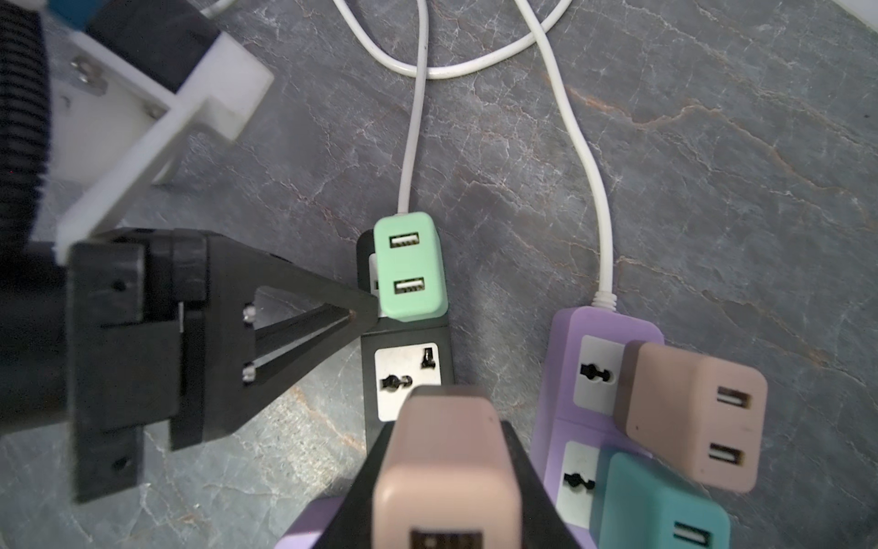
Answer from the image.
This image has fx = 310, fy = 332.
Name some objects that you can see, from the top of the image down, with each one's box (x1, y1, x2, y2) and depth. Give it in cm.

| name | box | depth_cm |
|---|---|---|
| green usb charger | [374, 212, 448, 322] | 12.7 |
| black power strip | [356, 230, 454, 450] | 16.6 |
| purple power strip | [530, 307, 664, 549] | 15.5 |
| teal usb charger | [598, 452, 731, 549] | 11.2 |

